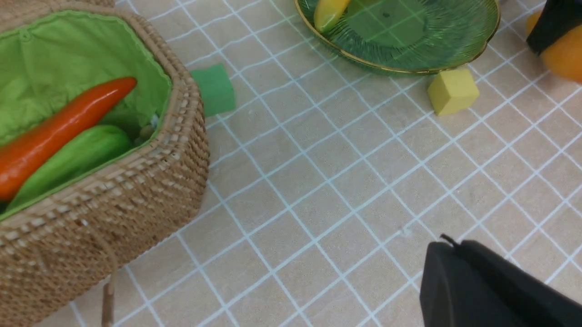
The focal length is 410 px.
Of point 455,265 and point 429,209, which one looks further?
point 429,209

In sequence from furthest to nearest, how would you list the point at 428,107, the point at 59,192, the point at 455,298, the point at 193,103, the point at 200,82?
the point at 428,107
the point at 200,82
the point at 193,103
the point at 59,192
the point at 455,298

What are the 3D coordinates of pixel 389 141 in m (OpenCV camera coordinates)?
(0.100, -0.028, 0.427)

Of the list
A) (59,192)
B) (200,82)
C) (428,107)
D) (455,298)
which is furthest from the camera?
(428,107)

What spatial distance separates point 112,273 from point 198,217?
0.09m

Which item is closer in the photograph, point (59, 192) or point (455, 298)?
point (455, 298)

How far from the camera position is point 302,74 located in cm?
45.6

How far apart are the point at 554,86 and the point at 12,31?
54.5 centimetres

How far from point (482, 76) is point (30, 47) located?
45.3 centimetres

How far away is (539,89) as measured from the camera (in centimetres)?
48.4

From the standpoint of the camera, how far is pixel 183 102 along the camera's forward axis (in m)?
0.28

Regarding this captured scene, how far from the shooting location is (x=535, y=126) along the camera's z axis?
1.502 ft

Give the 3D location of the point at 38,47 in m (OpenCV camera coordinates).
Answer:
(-0.191, -0.091, 0.310)

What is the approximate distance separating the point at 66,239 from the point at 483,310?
24.8 centimetres

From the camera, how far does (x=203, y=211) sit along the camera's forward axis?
1.219 feet

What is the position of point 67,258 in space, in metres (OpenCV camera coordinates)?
(-0.149, 0.059, 0.273)

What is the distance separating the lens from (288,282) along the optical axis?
35.0 centimetres

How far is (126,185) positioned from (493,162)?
35.7cm

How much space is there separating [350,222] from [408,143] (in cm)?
11.1

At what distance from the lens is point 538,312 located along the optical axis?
8.4 cm

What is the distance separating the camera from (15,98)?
0.34m

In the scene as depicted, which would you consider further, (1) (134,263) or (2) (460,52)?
(2) (460,52)

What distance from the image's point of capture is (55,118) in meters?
0.34
